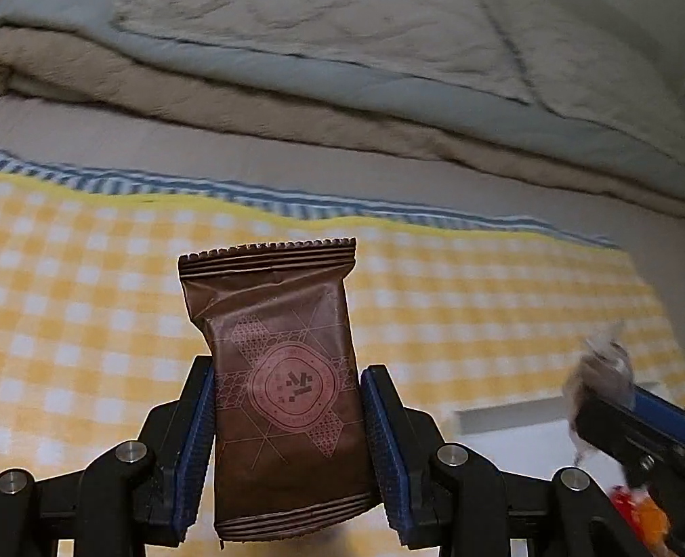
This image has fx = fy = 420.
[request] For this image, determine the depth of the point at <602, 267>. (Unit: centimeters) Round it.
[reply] Its depth is about 56 centimeters.
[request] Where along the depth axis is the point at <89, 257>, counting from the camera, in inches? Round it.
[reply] The camera is 13 inches from the point at <89, 257>.
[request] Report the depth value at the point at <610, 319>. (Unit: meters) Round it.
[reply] Its depth is about 0.50 meters.
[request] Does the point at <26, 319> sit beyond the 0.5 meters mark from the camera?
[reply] no
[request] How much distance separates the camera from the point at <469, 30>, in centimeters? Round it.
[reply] Maybe 64 centimeters.
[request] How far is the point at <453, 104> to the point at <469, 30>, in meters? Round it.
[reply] ~0.17 meters
